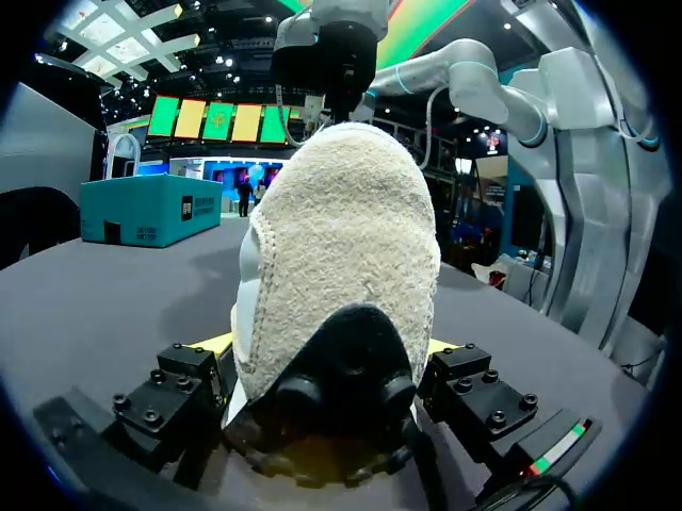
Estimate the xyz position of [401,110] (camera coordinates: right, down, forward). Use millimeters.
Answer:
(1171, -2537, 3238)

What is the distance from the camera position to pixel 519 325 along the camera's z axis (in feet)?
0.654

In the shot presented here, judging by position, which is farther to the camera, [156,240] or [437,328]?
[156,240]

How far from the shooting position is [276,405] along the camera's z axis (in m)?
0.052

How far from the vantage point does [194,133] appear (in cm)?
414.0

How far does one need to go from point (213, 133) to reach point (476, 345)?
593.4cm

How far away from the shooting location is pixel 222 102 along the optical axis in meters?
4.128

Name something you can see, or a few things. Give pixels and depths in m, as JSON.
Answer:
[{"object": "shoe", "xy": [341, 245], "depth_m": 0.063}]

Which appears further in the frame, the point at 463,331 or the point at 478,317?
the point at 478,317

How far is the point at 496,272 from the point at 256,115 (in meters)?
5.616

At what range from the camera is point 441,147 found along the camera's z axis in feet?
7.668

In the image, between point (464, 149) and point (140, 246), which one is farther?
point (464, 149)

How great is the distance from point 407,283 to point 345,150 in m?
0.045

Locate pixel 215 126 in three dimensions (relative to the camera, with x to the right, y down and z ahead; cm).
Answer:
(-286.2, -311.6, 425.6)

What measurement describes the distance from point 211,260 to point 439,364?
1.111 feet

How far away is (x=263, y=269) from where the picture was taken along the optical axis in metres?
0.062

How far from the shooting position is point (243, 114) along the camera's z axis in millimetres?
4374

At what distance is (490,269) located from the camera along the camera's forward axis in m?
1.927
